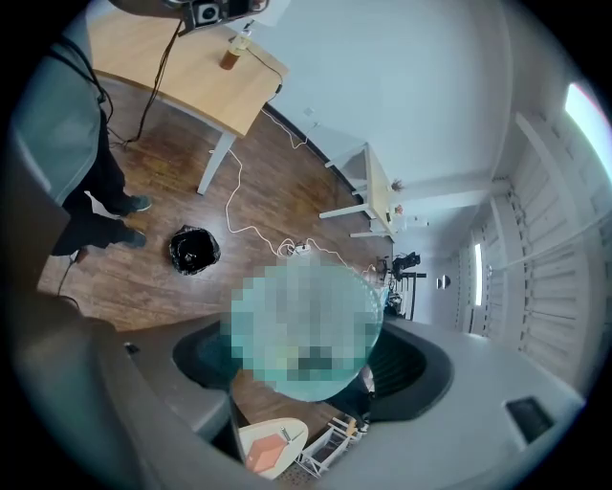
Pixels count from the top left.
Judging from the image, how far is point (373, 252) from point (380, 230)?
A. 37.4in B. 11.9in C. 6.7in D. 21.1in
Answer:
D.
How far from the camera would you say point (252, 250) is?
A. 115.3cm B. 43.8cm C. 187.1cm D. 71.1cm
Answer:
A.
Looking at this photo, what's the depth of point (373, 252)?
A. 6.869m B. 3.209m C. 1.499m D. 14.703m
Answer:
B.
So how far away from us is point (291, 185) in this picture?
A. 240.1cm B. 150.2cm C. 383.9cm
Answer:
B.
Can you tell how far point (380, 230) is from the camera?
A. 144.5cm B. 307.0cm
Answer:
B.
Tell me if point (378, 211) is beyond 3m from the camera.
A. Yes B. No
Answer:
B.
